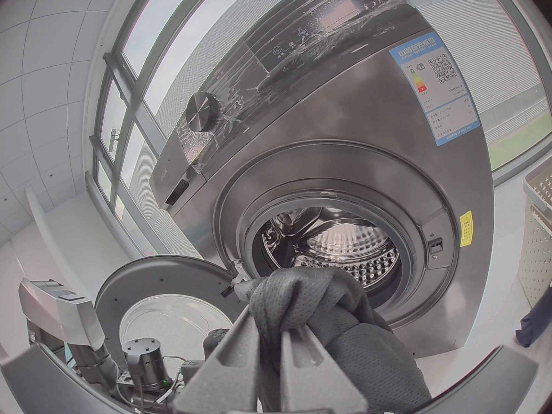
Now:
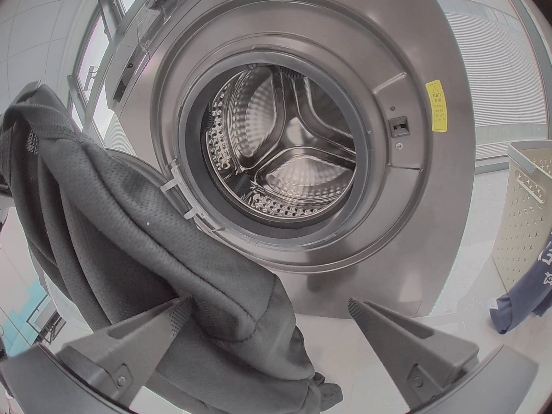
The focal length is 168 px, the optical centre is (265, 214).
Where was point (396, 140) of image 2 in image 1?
[432, 254]
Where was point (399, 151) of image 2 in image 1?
[434, 260]
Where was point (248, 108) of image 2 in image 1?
hidden
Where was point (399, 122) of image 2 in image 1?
[436, 242]
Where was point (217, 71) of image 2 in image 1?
[284, 207]
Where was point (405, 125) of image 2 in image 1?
[440, 244]
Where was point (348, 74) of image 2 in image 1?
[399, 214]
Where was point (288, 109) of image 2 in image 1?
hidden
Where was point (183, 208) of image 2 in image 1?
hidden
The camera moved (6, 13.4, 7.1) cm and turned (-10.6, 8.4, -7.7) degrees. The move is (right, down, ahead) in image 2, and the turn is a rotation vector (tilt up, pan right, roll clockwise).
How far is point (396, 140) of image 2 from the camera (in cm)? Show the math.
Same point in image 1: (432, 254)
Lens distortion: too large to triangulate
Depth ≈ 15.1 cm
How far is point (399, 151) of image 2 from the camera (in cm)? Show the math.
Same point in image 1: (434, 260)
Lens distortion: too large to triangulate
Depth ≈ 15.5 cm
